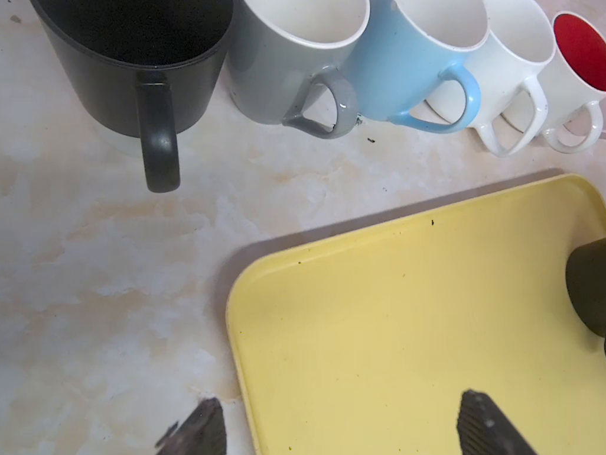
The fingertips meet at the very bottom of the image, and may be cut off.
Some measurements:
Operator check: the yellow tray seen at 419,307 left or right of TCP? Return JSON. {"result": "right"}
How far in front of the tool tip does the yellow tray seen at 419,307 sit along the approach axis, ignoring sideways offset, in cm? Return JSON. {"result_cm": 16.3}
